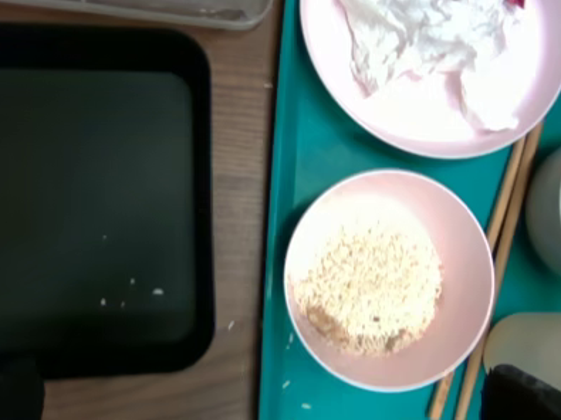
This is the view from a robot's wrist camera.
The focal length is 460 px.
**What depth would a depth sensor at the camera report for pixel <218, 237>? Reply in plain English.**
Measured from the camera, pixel <218, 237> is 28.5 cm away.

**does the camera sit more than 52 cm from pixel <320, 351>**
No.

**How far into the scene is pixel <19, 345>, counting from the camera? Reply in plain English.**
The estimated depth of pixel <19, 345> from the camera is 25.6 cm.

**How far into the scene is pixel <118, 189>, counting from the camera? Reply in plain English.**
Pixel <118, 189> is at a depth of 27.4 cm.

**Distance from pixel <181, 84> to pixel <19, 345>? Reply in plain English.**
distance from pixel <19, 345> to pixel <181, 84> is roughly 18.1 cm

